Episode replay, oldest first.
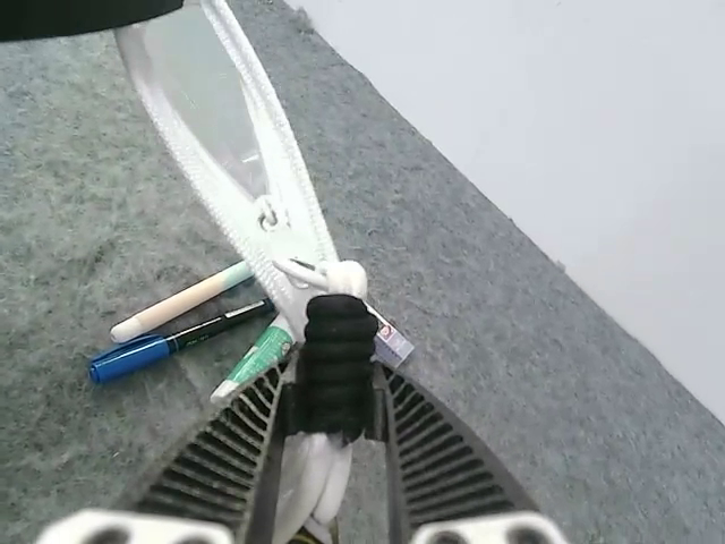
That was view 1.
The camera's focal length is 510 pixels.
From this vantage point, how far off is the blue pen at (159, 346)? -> I'd say 28.5 cm.
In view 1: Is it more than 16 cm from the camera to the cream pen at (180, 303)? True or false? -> True
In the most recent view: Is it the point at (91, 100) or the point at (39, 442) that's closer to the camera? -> I'd say the point at (39, 442).
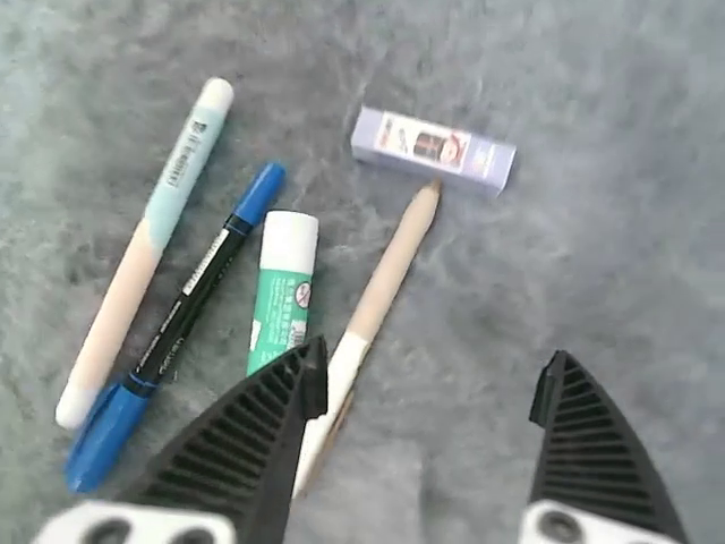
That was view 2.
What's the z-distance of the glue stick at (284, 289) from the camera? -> Around 18.2 cm.
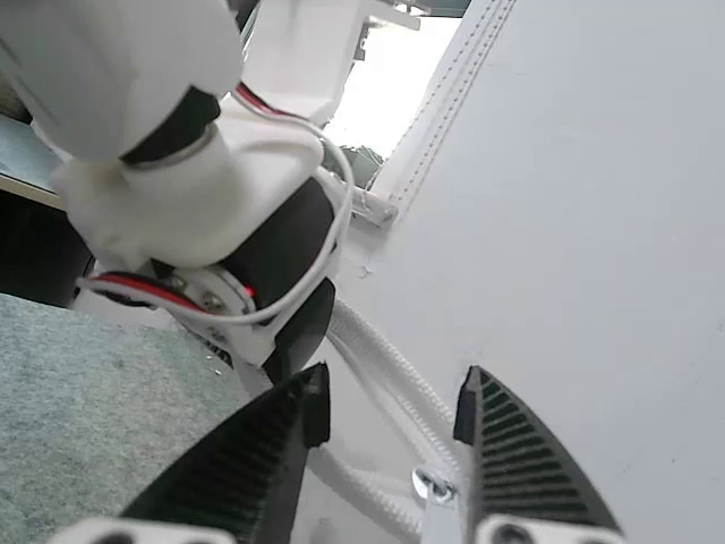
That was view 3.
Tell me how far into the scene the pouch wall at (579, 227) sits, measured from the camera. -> It's about 47.5 cm away.
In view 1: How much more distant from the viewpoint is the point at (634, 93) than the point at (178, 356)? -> 12.3 cm behind.
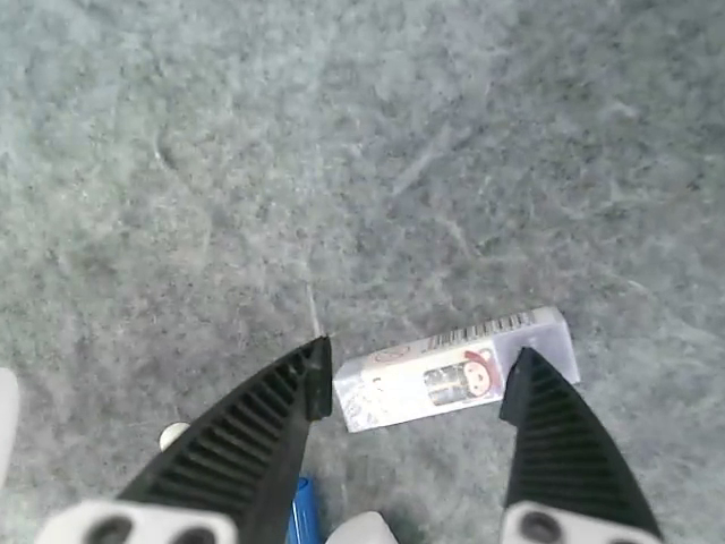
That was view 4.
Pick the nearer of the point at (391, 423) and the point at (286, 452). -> That's the point at (286, 452).
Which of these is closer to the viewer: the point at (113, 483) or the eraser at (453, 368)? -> Should be the eraser at (453, 368).
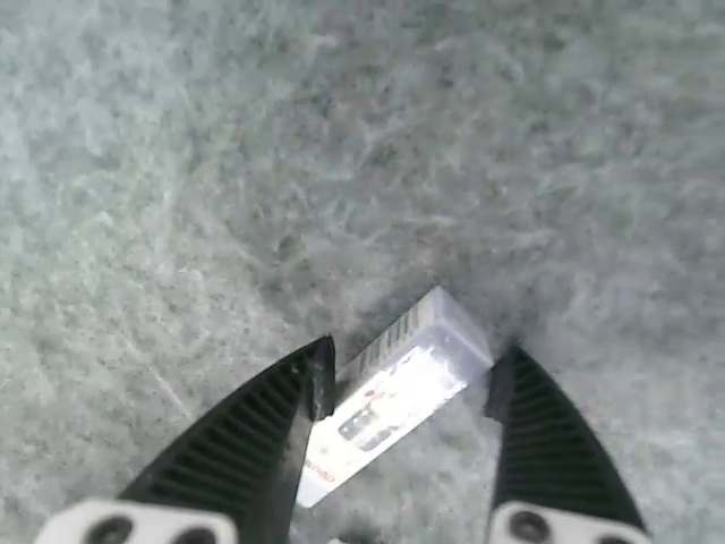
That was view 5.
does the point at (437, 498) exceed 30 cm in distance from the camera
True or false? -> False
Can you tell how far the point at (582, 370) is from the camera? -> 11.7 cm, roughly.
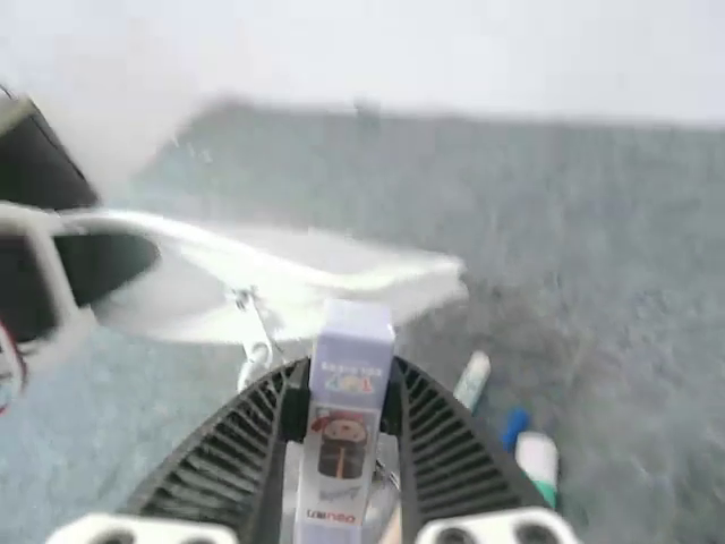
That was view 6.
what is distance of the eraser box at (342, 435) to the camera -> 12.0 cm or so.
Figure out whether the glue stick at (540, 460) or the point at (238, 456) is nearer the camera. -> the point at (238, 456)
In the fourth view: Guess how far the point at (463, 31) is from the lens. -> Close to 13.0 cm.
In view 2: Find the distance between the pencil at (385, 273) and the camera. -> The camera is 19.2 cm from the pencil at (385, 273).
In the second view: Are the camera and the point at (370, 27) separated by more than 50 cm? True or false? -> False
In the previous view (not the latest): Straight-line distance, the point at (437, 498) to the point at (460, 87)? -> About 10.1 cm, straight-line.
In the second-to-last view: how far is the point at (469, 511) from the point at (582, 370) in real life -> They're about 4.9 cm apart.
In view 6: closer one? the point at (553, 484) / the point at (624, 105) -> It's the point at (553, 484).
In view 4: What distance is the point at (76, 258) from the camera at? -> Maybe 17.3 cm.
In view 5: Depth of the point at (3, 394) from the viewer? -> I'd say 15.3 cm.
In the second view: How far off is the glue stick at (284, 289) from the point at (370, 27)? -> 12.5 cm
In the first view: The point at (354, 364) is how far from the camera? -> It's roughly 12.4 cm from the lens.
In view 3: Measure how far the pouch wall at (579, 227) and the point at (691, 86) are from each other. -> roughly 15.7 cm
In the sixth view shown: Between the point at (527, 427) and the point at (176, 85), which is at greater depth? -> That's the point at (176, 85).
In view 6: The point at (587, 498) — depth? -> 25.3 cm, roughly.
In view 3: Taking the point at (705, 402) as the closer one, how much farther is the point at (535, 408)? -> The point at (535, 408) sits 7.0 cm further back.
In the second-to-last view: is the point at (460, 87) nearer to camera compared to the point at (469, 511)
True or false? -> True
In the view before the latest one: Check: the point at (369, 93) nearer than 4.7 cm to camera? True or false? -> False
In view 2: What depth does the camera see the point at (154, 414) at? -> Its depth is about 19.4 cm.
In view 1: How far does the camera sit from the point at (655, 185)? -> Somewhere near 43.7 cm.
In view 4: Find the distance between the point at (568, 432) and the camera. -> 9.7 cm, roughly.
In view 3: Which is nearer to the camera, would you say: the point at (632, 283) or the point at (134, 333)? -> It looks like the point at (632, 283) is nearer.
